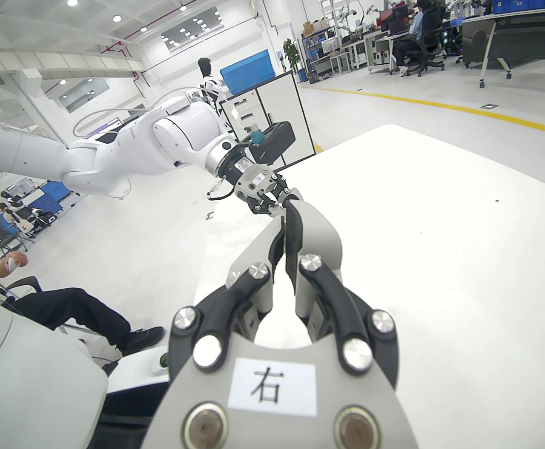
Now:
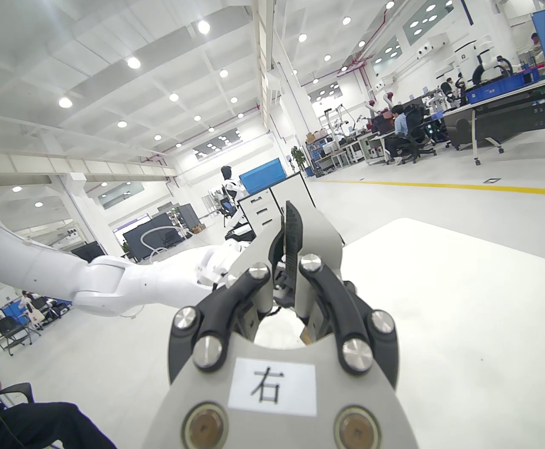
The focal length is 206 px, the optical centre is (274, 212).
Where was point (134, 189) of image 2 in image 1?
[98, 88]
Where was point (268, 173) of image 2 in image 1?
[255, 70]
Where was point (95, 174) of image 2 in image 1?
[50, 70]
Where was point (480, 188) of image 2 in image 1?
[477, 112]
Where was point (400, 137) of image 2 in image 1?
[411, 40]
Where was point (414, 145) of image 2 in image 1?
[423, 54]
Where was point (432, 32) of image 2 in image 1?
out of view
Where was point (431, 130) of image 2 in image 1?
[446, 39]
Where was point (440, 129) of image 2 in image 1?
[456, 39]
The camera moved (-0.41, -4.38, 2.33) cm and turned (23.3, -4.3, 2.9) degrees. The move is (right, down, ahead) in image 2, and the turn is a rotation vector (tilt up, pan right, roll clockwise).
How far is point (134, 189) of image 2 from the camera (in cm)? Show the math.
In image 1: (98, 88)
Lens distortion: too large to triangulate
Depth by eye ≈ 661.6 cm
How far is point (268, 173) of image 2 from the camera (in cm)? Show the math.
In image 1: (255, 70)
Lens distortion: small
Without the rotation = (255, 70) rotated by (-23.3, 4.3, -2.9) degrees = (268, 172)
Shift in y = 172 - 173 = -1 px, too small to triangulate
Depth by eye ≈ 210.1 cm
